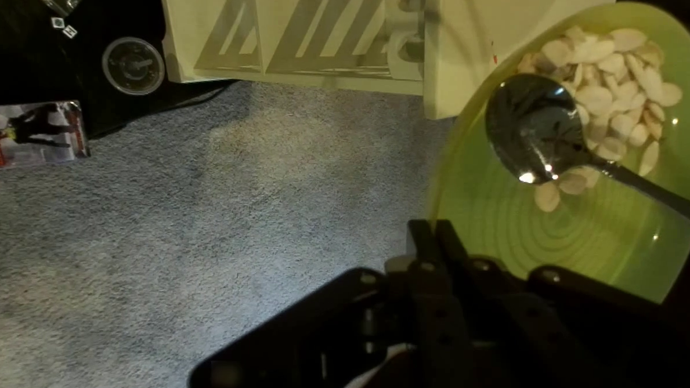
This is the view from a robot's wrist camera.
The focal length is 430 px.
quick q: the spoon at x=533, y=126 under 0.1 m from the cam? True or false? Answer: False.
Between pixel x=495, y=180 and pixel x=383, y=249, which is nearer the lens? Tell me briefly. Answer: Pixel x=495, y=180 is closest.
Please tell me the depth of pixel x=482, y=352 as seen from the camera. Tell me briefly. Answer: It's roughly 0.09 m from the lens.
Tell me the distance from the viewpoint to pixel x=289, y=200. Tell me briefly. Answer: Close to 1.63 m.
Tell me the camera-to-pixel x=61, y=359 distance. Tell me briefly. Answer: Close to 1.31 m.
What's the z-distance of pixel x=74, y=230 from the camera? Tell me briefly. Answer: Close to 1.24 m.
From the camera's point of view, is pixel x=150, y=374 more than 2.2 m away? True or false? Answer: False.
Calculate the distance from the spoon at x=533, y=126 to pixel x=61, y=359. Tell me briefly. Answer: About 1.56 m.
